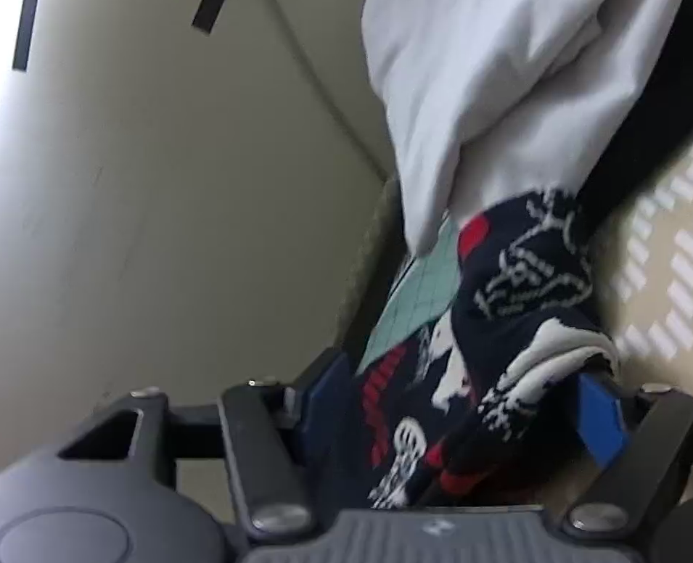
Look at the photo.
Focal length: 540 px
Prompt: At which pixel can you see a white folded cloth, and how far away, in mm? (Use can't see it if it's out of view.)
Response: (521, 2), 172 millimetres

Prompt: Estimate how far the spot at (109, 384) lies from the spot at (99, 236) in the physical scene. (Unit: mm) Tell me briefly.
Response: The distance from the spot at (99, 236) to the spot at (109, 384) is 162 millimetres.

